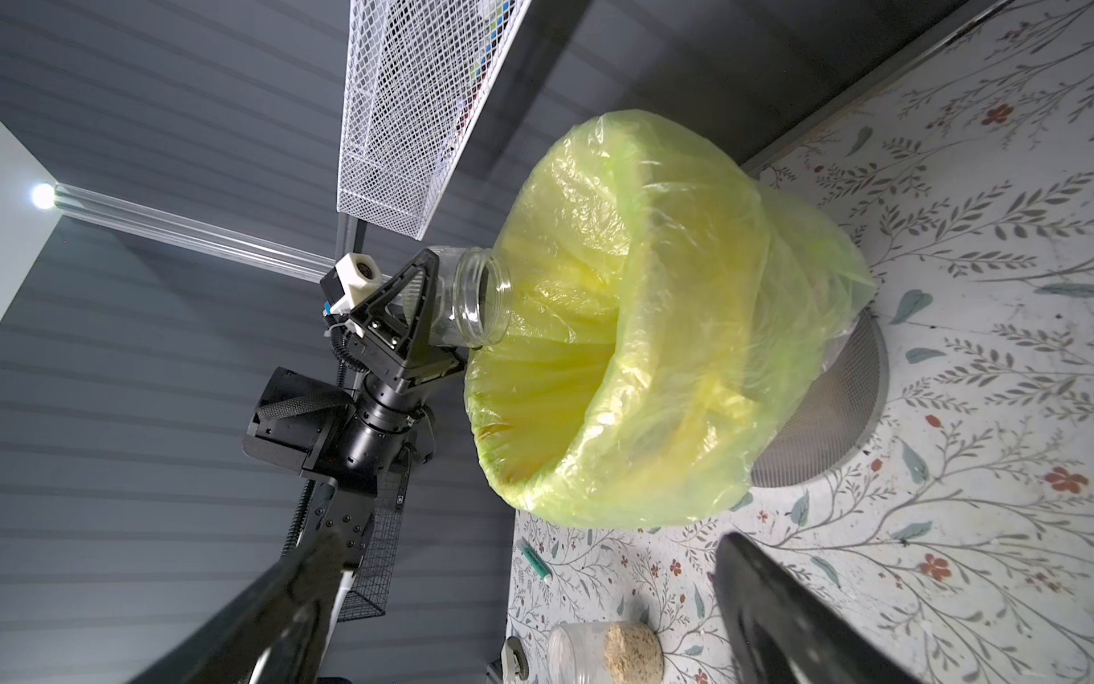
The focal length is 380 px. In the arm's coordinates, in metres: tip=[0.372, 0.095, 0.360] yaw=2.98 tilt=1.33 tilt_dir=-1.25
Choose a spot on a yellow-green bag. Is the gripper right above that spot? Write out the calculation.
Yellow-green bag: pixel (689, 283)
Where the gripper would land: (1040, 588)
Gap right in the image ~ 0.009 m, after correcting for the viewing angle (in raw pixels, the point is left of the landing spot)
Gap up in the image ~ 0.107 m
Image right, in the arm's axes = (cos(yaw), sin(yaw)) = (cos(2.98), sin(2.98)) = (-0.987, 0.161)
Image up, in the arm's axes = (-sin(yaw), cos(yaw)) = (-0.161, -0.987)
Move = gap right * image right + gap up * image up = 0.009 * (-0.987, 0.161) + 0.107 * (-0.161, -0.987) = (-0.026, -0.104) m
Goal = tip + move = (0.372, 0.095) + (-0.026, -0.104) = (0.346, -0.009) m
Length of the move = sqrt((-0.026)**2 + (-0.104)**2) = 0.107 m
Lined up (within 0.02 m)? 0.107 >= 0.02, so no
